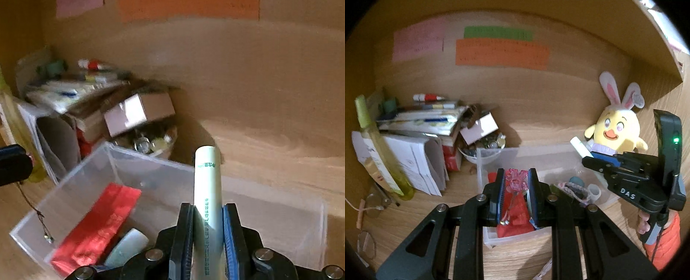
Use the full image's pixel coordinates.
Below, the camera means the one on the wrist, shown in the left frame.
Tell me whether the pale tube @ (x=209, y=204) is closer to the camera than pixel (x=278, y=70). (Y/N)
Y.
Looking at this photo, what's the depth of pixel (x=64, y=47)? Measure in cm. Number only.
40.9
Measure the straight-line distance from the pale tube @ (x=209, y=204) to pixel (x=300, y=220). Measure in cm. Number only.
13.0
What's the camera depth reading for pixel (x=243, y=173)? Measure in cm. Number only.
32.8
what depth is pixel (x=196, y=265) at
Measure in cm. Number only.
10.1
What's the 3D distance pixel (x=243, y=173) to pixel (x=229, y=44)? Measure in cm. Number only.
18.8
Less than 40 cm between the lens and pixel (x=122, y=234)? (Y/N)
Y.
